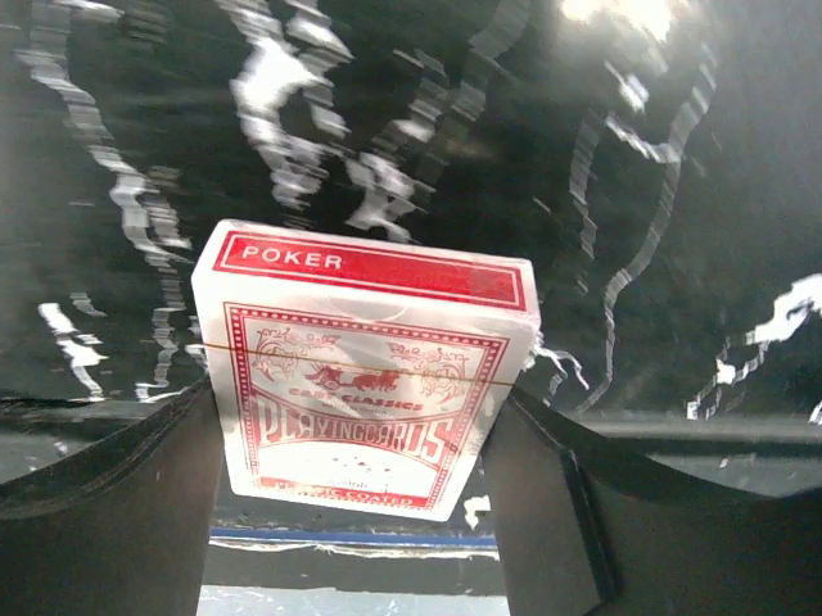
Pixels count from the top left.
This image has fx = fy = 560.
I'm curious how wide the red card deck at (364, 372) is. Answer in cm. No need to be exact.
My estimate is 6 centimeters.
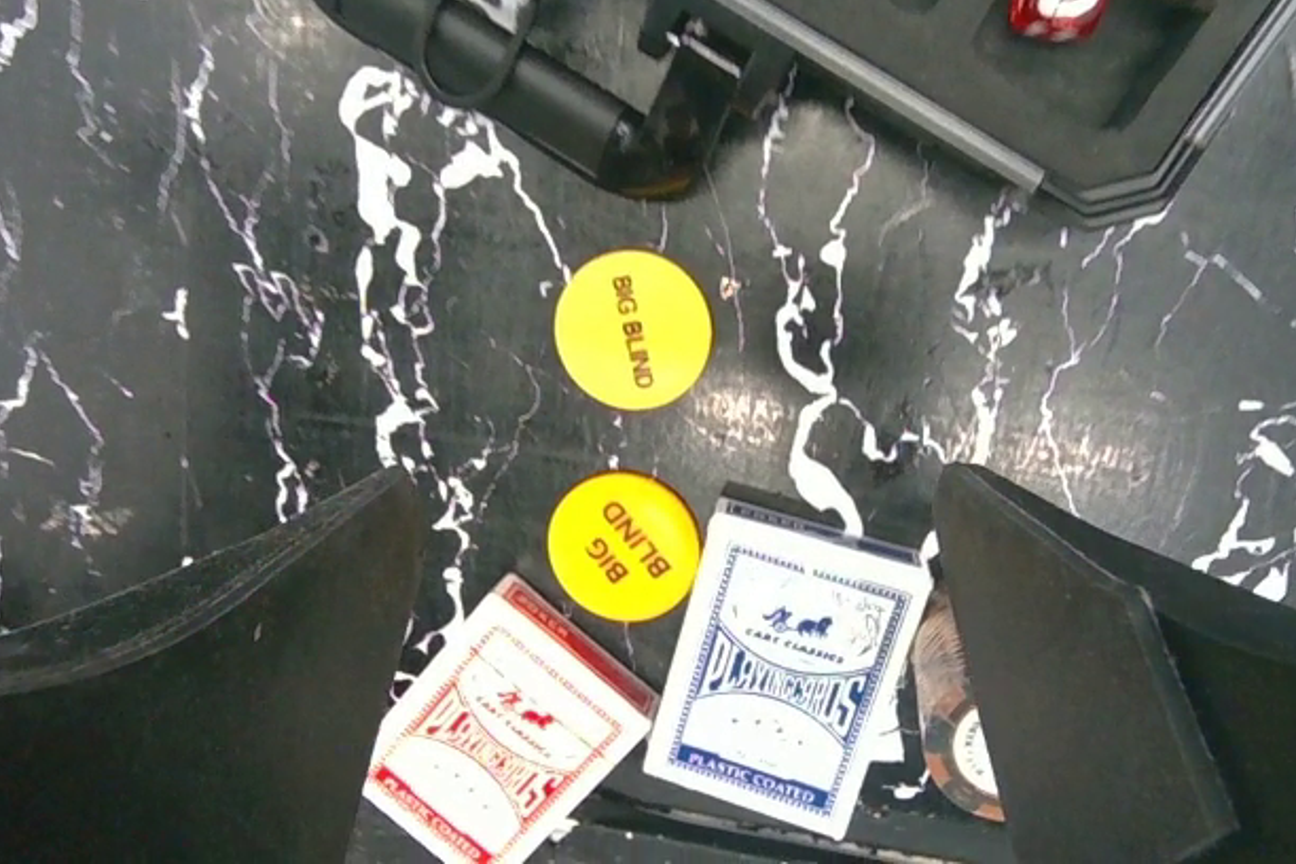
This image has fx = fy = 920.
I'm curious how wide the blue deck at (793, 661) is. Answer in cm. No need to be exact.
My estimate is 7 centimeters.
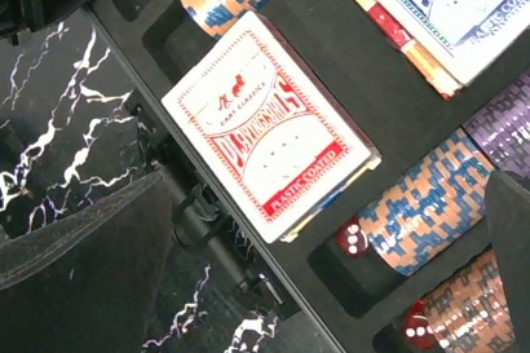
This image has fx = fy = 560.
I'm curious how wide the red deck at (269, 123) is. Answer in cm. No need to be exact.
My estimate is 9 centimeters.
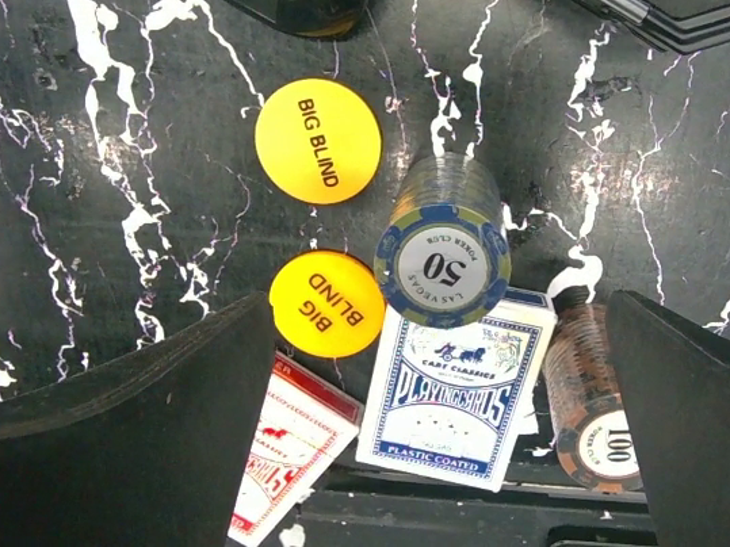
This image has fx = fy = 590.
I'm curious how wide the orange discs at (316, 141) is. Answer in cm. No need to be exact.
My estimate is 5 centimeters.
